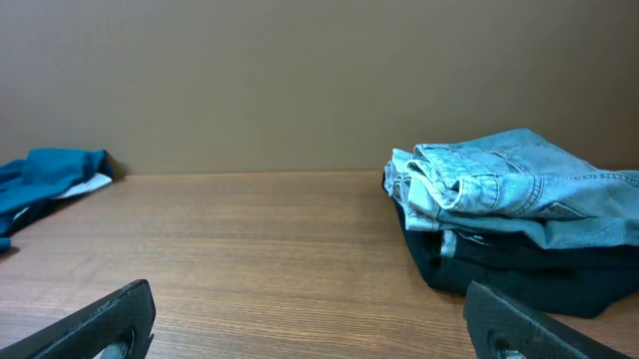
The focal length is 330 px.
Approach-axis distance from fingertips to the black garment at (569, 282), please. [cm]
About 17.1 centimeters
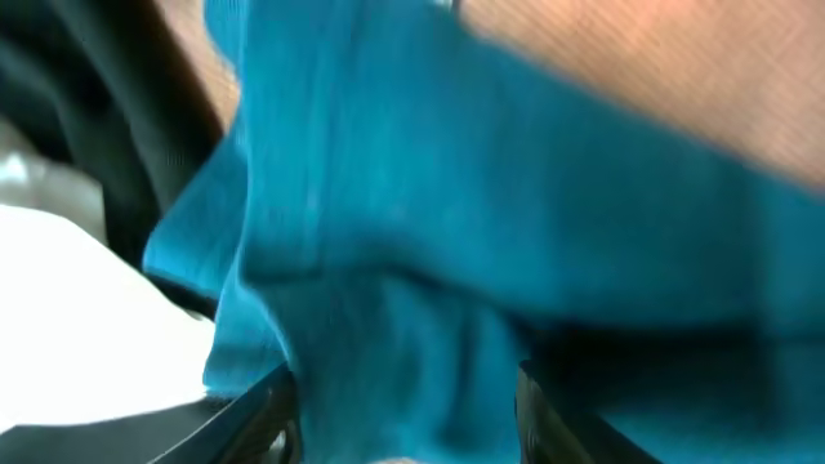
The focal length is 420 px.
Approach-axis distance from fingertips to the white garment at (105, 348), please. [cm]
About 4.2 centimeters
